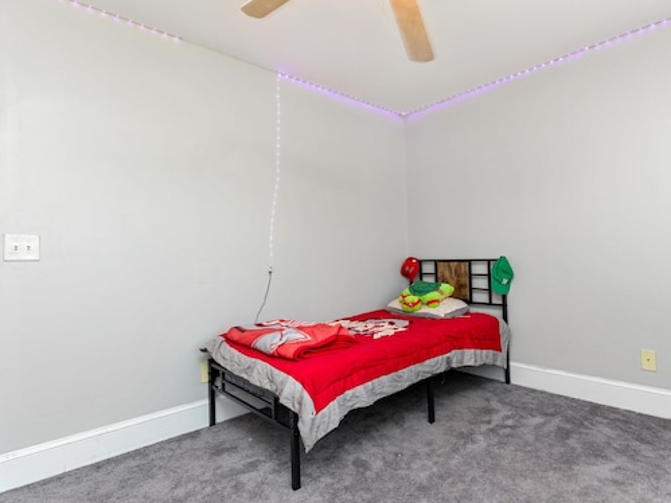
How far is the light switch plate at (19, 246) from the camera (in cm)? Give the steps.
Edge pixels: (3, 247), (39, 247)
Physical span ~ 17.0 cm
Span in pixels = 39 - 3 = 36 px
Focal length ~ 390 px
Depth = focal length * physical span / span in pixels = 390 * 17.0 / 36 = 184.2 cm
